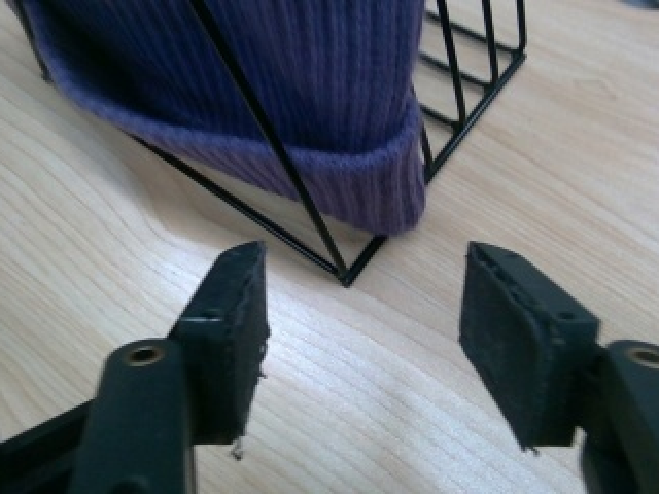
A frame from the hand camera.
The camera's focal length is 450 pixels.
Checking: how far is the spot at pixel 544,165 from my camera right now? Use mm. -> Roughly 203 mm
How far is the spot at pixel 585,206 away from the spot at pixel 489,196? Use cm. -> Roughly 4.2 cm
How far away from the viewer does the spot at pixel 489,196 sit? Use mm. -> Roughly 196 mm
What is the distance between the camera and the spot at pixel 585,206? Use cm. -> Roughly 19.4 cm
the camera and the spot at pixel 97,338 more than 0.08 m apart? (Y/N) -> Y
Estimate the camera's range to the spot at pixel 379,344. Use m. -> Roughly 0.166 m
